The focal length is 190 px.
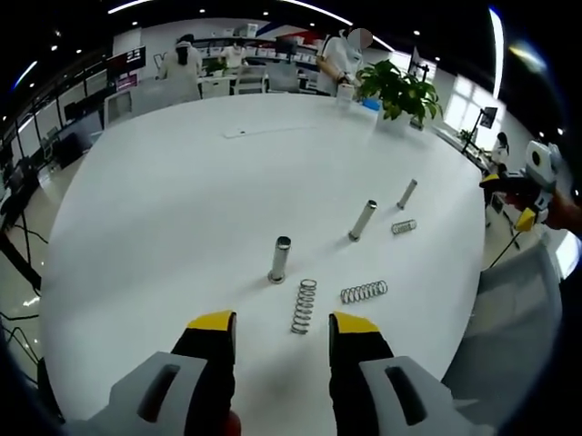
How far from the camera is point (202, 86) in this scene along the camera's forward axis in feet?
6.480

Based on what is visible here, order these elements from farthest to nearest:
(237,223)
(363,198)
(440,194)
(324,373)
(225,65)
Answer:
(225,65)
(440,194)
(363,198)
(237,223)
(324,373)

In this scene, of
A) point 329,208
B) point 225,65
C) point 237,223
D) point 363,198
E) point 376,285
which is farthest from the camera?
point 225,65

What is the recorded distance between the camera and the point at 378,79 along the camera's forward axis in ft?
1.726

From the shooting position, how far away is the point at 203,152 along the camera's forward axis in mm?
348

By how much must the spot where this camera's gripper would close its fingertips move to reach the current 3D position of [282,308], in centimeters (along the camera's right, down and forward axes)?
(-0.7, 1.7, 5.1)

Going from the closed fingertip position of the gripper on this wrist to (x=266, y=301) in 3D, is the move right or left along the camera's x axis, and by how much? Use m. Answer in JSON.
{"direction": "left", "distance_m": 0.022}

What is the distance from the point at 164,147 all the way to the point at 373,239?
0.467 metres

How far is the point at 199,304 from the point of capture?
15.7 cm

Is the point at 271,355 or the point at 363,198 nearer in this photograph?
the point at 271,355

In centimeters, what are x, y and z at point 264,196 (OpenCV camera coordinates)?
(-3.1, -4.2, 26.9)

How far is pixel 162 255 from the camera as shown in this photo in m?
0.184

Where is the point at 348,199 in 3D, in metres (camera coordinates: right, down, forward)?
(0.099, -0.043, 0.291)

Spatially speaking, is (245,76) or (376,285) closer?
(376,285)

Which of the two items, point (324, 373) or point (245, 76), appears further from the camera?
point (245, 76)

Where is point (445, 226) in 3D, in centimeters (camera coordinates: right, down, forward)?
(31.6, 0.0, 28.7)

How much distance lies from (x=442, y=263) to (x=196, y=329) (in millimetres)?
321

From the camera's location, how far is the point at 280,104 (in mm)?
725

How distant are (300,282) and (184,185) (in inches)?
8.99

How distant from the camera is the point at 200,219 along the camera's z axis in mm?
227

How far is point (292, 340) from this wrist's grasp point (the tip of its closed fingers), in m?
0.051

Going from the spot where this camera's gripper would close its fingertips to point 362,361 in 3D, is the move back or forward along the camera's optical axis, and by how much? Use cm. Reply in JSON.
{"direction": "back", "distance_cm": 5.6}

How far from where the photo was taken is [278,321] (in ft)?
0.519

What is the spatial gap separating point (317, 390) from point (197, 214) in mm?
237

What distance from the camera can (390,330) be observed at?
15.6 centimetres

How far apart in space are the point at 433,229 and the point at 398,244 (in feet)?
0.377

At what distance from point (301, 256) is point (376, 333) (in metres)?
0.135
